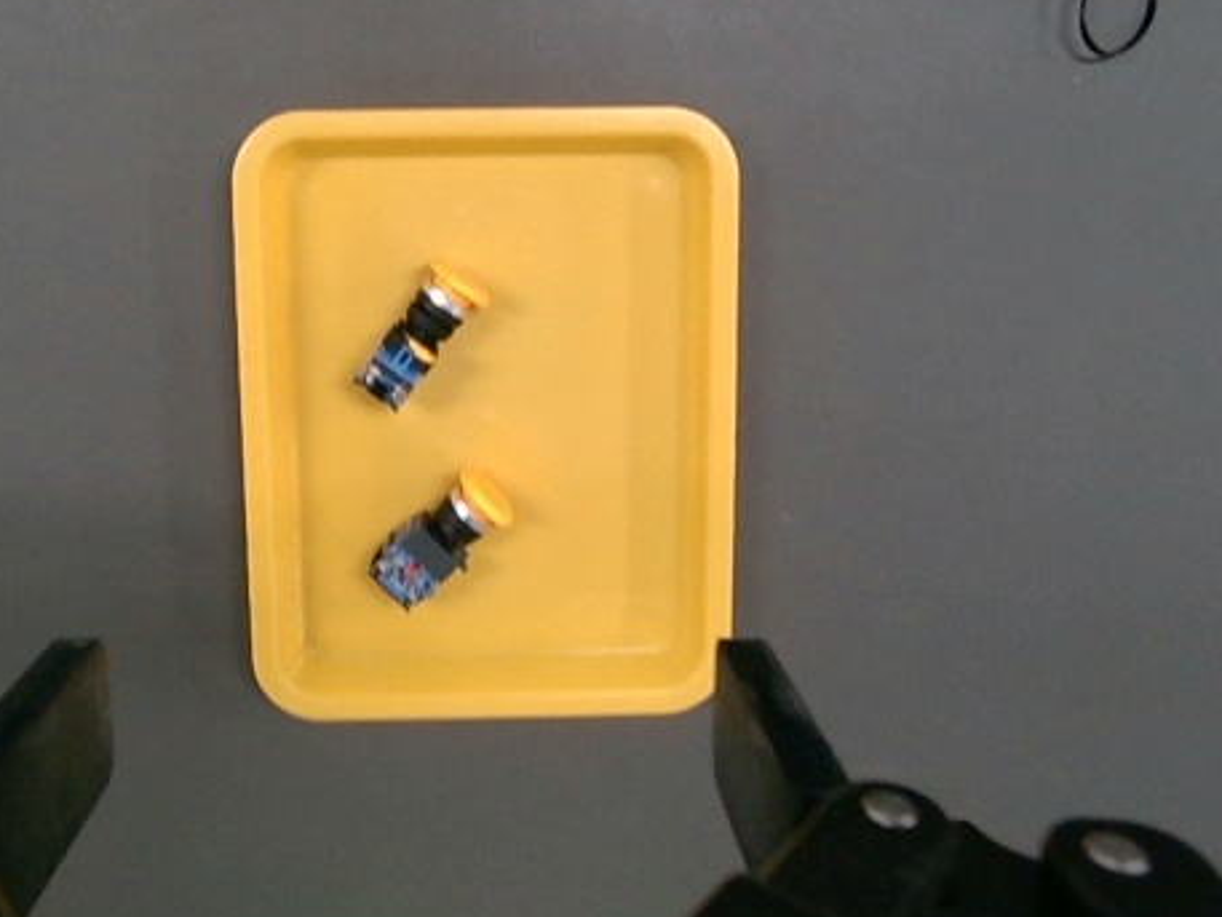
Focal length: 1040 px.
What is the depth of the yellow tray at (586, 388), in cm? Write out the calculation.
Real size ≈ 33.1 cm
Edge pixels: (484, 109), (490, 713)
Size in pixels = √((490 − 484)² + (713 − 109)²) = 604 px
Depth = focal length × real size / size in pixels = 1040 × 33.1 / 604 = 57.0 cm
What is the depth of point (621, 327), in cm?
58.1
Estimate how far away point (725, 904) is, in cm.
8.4
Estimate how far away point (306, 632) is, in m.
0.59
